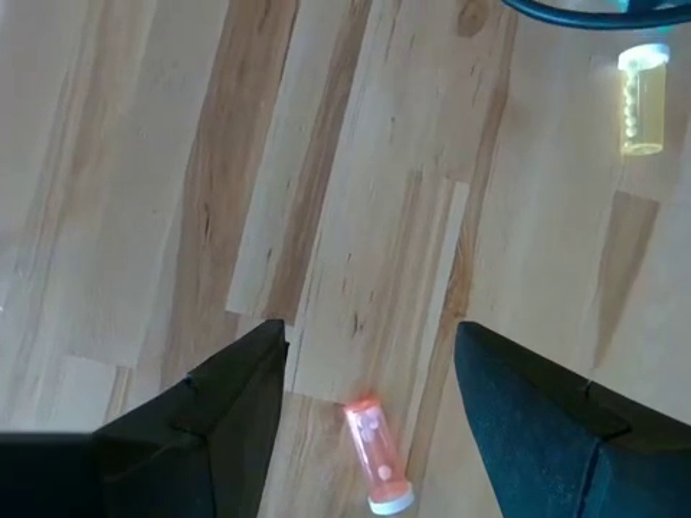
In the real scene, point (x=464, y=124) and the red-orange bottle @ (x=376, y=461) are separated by 219 mm, point to point.
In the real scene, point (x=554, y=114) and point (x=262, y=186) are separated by 194 mm, point to point.
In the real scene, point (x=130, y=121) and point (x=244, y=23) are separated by 95 mm, point to point.
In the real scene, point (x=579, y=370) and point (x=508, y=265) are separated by 82 mm, point to point.
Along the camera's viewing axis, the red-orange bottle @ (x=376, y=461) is 286 mm out.
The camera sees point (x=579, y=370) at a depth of 300 mm.
